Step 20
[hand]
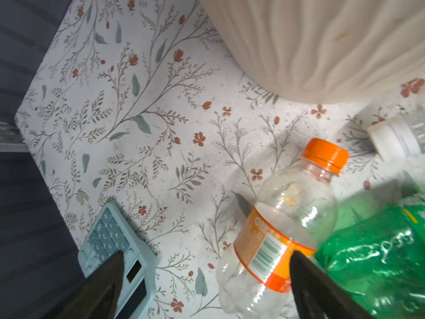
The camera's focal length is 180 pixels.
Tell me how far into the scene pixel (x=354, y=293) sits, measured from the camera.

14 cm

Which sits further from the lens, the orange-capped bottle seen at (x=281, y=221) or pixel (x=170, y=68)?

Pixel (x=170, y=68)

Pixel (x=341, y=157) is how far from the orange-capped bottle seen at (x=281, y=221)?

7 cm

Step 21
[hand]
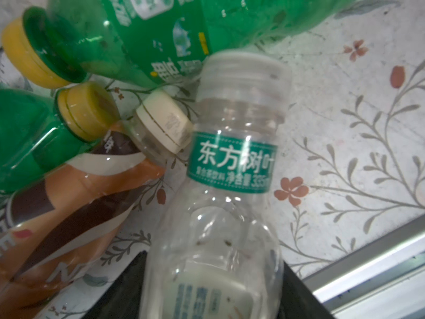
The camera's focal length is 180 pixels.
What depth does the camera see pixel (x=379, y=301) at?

12 cm

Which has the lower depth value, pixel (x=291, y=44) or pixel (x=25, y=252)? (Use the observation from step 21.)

Pixel (x=25, y=252)

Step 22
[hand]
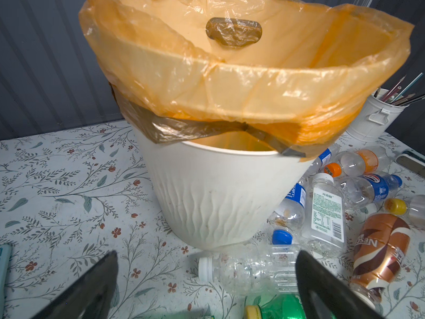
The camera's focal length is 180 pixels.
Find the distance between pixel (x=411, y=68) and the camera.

56 cm

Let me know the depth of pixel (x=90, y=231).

32 cm

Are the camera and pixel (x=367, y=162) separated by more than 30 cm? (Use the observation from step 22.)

Yes

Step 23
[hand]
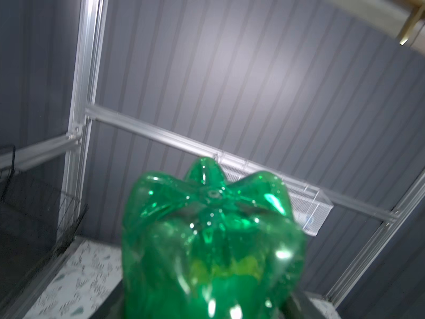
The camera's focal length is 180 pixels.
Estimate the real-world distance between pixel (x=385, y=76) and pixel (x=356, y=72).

10 cm

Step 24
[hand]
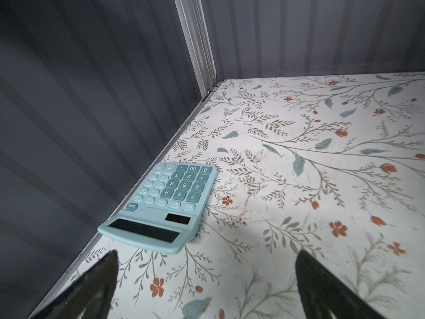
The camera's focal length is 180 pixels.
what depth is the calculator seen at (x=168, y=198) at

25 cm

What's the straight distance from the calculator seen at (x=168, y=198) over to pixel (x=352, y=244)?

21 cm

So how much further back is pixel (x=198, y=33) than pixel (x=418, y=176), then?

25 cm

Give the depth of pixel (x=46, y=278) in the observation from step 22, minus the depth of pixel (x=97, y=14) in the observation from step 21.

20 cm

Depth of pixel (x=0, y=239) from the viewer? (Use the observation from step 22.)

29 cm

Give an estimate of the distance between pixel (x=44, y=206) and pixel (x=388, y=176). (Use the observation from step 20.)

57 cm

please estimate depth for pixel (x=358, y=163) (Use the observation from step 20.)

17 cm

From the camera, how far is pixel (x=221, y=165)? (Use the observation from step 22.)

14 cm

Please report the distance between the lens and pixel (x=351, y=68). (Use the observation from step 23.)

55 cm

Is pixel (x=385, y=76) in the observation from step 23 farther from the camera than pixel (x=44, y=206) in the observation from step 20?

Yes

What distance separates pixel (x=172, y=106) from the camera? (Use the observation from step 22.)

10 cm

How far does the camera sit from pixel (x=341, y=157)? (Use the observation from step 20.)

15 cm

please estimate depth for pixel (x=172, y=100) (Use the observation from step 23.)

54 cm

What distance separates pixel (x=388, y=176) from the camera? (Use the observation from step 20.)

16 cm

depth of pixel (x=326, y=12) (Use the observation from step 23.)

50 cm

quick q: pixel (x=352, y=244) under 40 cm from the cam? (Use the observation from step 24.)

Yes

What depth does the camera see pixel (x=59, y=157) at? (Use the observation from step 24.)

26 cm

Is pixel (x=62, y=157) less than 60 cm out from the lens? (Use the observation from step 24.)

Yes

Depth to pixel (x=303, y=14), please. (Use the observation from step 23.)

49 cm

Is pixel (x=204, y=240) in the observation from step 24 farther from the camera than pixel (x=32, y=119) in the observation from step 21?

Yes

